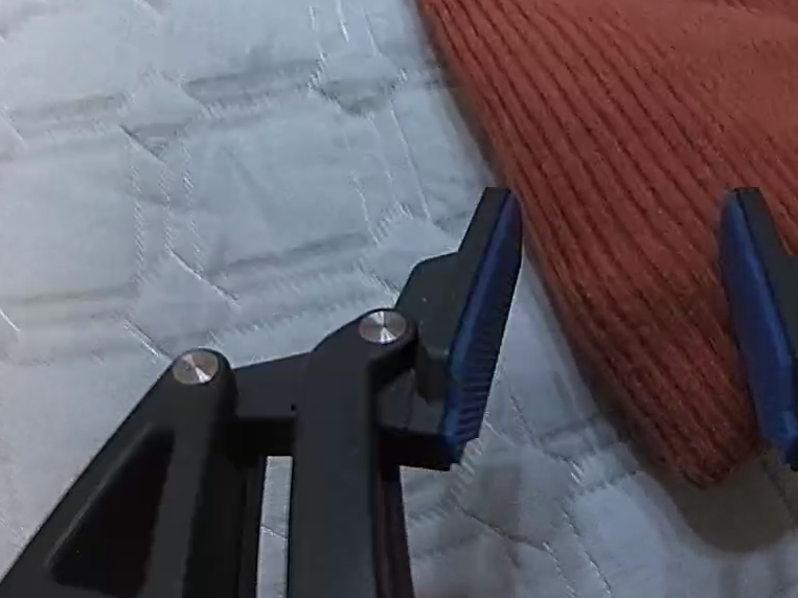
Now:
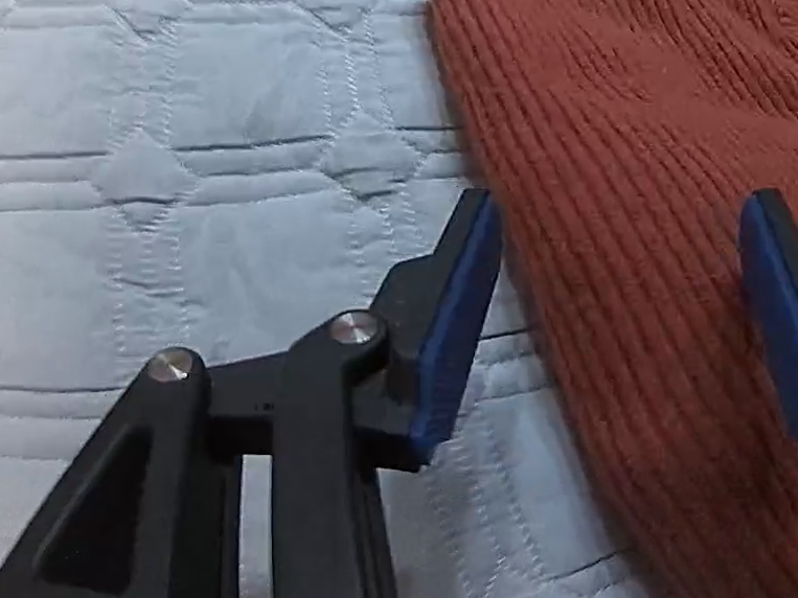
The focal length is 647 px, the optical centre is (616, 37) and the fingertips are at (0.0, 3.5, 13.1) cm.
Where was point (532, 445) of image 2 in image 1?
[518, 325]
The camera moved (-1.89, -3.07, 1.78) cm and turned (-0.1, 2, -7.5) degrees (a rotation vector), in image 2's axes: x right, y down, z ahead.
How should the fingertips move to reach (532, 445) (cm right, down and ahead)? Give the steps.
Same point in image 1: (518, 325)
Lens distortion: too large to triangulate
Depth by eye: about 12.3 cm
Right of the camera: about -1.9 cm
Down from the camera: about 9.1 cm
Offset = (right, down, depth) - fingertips = (-1.9, 9.1, 12.3) - (0.0, 3.5, 13.1) = (-1.9, 5.6, -0.8) cm
Between the fingers? no
